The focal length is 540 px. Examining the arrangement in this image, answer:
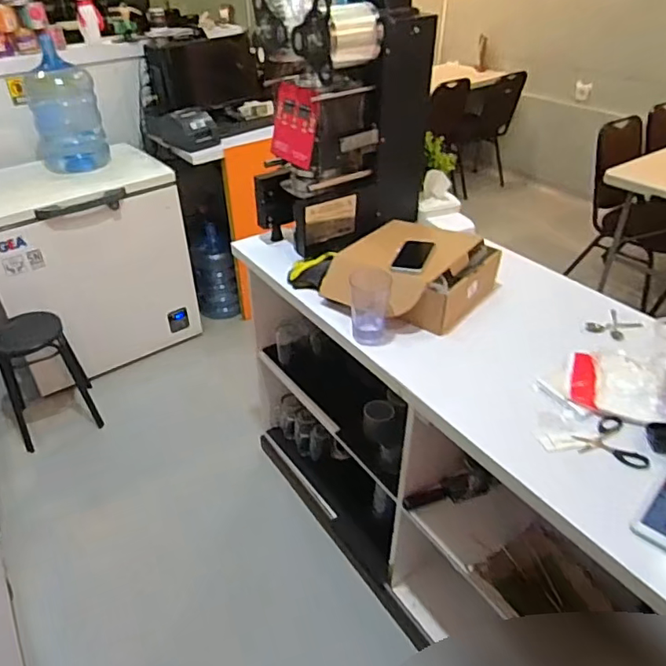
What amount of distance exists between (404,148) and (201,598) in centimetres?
148.9

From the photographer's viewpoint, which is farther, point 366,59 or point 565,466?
point 366,59

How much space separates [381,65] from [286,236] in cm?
50.4

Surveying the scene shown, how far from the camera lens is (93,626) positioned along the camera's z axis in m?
1.505

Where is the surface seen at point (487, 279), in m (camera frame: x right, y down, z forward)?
(0.354, -0.122, 1.277)

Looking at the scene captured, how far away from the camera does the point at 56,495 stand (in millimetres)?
2005

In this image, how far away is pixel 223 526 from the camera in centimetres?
182.5

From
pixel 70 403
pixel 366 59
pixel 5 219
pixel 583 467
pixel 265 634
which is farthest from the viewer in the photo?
pixel 70 403

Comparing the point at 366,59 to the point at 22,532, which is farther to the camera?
the point at 22,532

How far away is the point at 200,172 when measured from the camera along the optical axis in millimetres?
2607

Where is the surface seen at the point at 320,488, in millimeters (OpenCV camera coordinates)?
(-42, 517, 1775)

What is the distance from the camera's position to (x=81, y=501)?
2.066 m

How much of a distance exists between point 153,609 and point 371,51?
1648 millimetres

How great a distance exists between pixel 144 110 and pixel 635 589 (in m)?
2.666

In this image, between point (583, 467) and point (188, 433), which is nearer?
point (583, 467)

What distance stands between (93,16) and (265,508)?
87.56 inches

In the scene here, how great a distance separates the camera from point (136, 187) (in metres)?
2.148

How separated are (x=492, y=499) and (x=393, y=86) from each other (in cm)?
97.9

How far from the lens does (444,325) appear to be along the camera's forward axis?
1.148 metres

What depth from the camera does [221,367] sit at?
2502 mm

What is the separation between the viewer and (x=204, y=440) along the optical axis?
235.9cm

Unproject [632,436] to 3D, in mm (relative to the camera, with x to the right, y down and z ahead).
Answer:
(505, 176, 948)

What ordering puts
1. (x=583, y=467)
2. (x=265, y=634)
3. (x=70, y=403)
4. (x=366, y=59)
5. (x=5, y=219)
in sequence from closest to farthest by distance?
(x=583, y=467), (x=366, y=59), (x=265, y=634), (x=5, y=219), (x=70, y=403)
